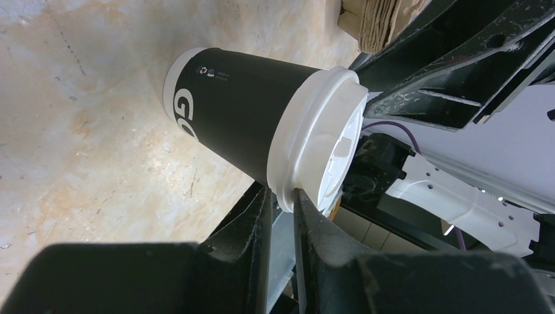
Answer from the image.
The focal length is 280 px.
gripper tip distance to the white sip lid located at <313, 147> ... 0.033 m
